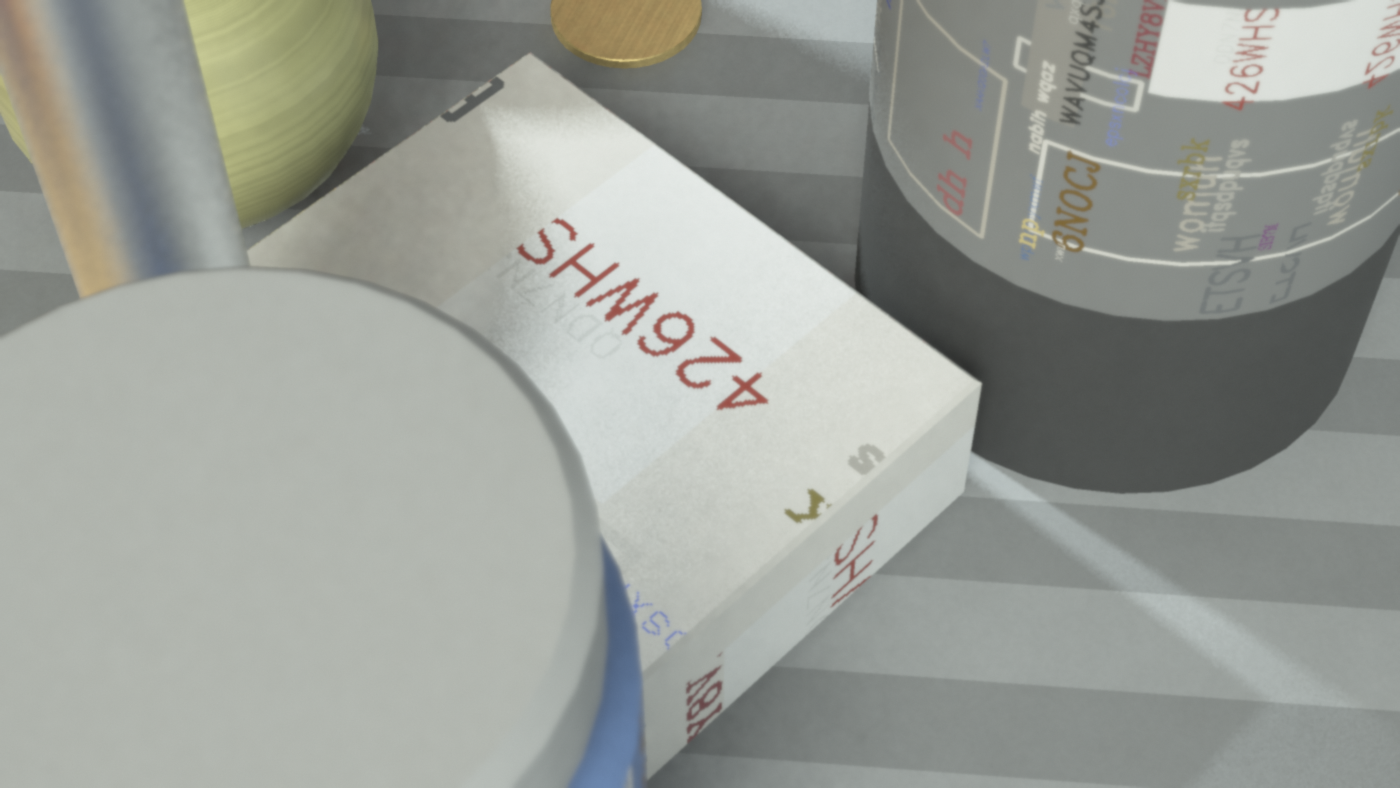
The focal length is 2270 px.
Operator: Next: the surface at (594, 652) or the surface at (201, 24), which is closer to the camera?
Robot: the surface at (594, 652)
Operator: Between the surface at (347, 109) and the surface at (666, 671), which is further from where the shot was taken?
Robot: the surface at (347, 109)
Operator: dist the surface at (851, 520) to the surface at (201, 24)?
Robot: 0.111 m
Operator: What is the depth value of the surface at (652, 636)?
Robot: 0.279 m
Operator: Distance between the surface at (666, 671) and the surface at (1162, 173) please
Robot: 0.085 m
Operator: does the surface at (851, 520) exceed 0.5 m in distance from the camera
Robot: no
